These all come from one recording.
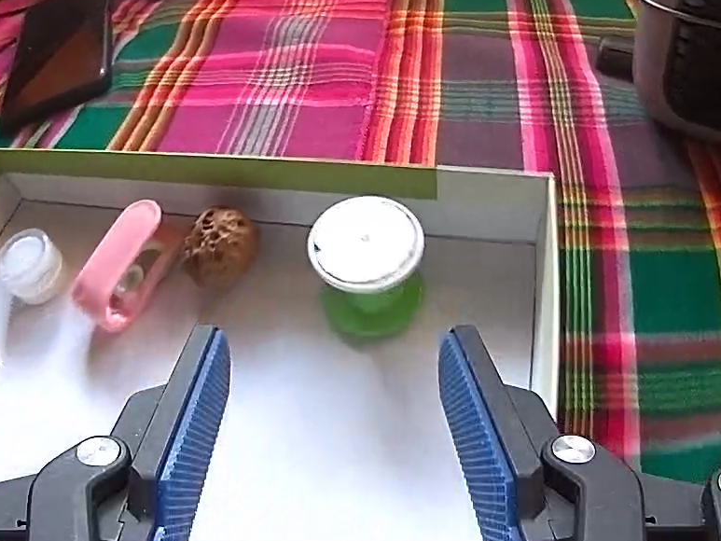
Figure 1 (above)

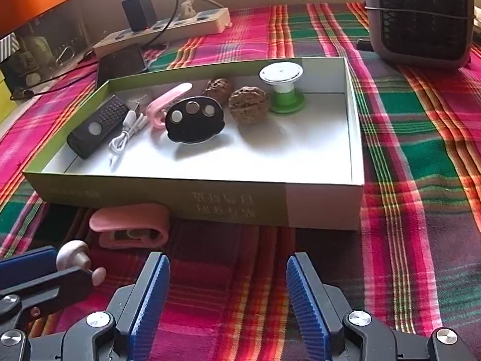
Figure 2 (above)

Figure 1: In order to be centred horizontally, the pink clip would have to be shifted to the right.
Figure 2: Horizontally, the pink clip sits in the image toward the left.
